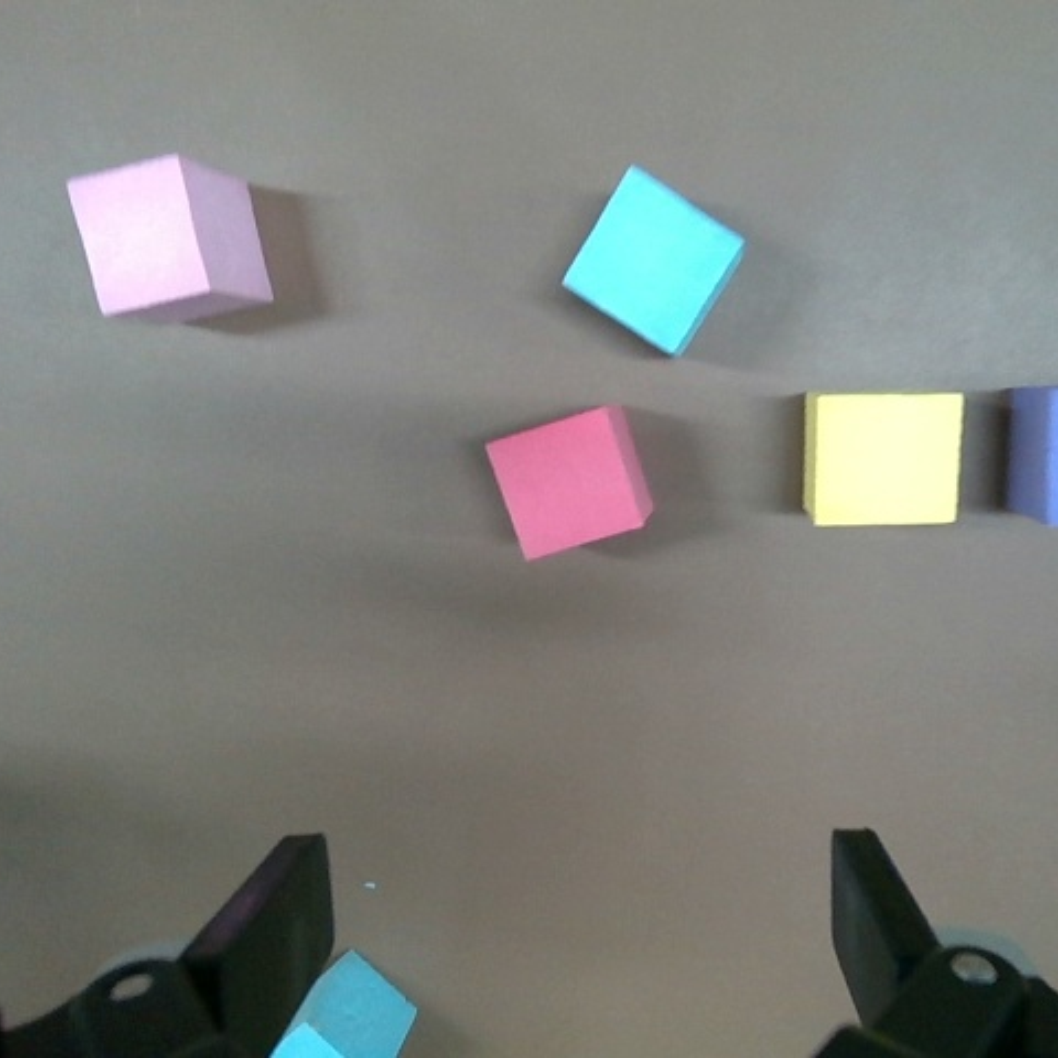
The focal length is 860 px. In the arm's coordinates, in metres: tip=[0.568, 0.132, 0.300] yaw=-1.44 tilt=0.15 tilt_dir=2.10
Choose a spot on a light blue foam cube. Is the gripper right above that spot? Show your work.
Light blue foam cube: at (353, 1015)
Where the gripper would land: (689, 547)
Gap right in the picture: about -0.197 m
Gap up in the picture: about -0.276 m
Picture right, in the arm's axes = (cos(yaw), sin(yaw)) = (cos(-1.44), sin(-1.44)) = (0.130, -0.991)
Picture up, in the arm's axes = (-sin(yaw), cos(yaw)) = (0.991, 0.130)
Move = gap right * picture right + gap up * picture up = -0.197 * (0.130, -0.991) + (-0.276) * (0.991, 0.130) = (-0.299, 0.159) m
Target = tip + move = (0.568, 0.132) + (-0.299, 0.159) = (0.269, 0.291) m
Length of the move = sqrt((-0.299)^2 + 0.159^2) = 0.339 m
Lined up (within 0.02 m)? 0.339 >= 0.02, so no
